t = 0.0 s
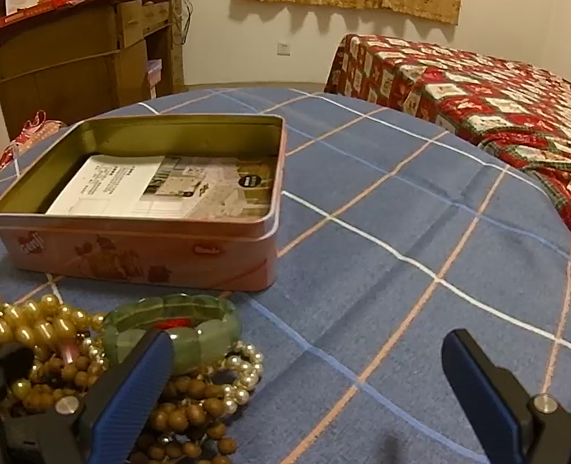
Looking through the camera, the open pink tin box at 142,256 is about 7.1 inches away.
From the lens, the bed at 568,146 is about 15.4 inches away.
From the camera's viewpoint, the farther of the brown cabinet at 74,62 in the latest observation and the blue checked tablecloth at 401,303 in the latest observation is the brown cabinet.
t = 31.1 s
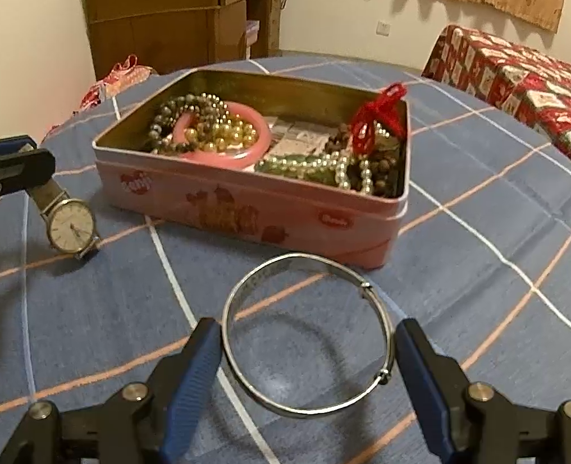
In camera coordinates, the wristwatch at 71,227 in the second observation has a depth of 6.6 inches.
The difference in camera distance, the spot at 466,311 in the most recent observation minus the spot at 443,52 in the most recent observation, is -39.6 inches.
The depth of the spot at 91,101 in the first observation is 41.2 inches.
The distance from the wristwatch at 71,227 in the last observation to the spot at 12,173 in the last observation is 2.2 inches.
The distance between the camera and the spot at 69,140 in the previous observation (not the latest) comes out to 10.3 inches.
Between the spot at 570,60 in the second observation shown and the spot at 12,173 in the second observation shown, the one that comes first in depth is the spot at 12,173 in the second observation shown.
